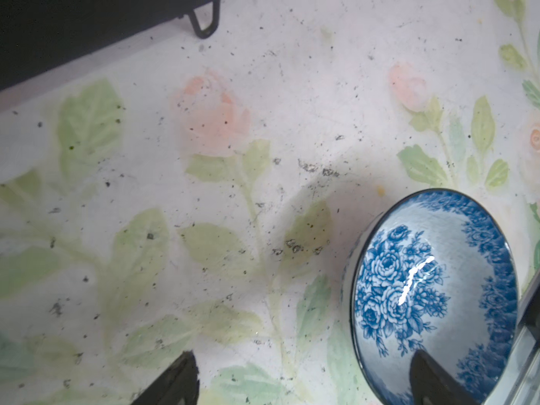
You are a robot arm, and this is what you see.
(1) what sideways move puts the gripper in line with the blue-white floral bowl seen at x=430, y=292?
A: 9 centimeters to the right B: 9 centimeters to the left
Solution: A
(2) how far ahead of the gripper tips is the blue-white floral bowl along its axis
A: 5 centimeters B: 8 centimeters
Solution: B
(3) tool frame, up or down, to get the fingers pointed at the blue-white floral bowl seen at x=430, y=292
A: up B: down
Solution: B
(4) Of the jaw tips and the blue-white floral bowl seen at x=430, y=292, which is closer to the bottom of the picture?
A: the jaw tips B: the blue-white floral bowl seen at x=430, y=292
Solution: A
